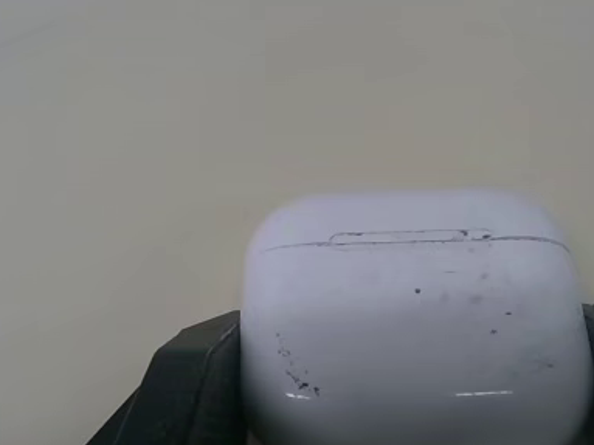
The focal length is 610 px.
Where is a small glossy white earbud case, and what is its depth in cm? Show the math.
Position in the image: (414, 340)
Opposite edges: (242, 335), (583, 326)
Size in pixels = √((583 - 242)² + (335 - 326)²) = 341 px
Physical size ≈ 4.7 cm
Depth = focal length × physical size / size in pixels = 610 × 4.7 / 341 = 8.4 cm
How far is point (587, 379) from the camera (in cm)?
8.2
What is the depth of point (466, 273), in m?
0.083
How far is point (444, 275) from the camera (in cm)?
8.3
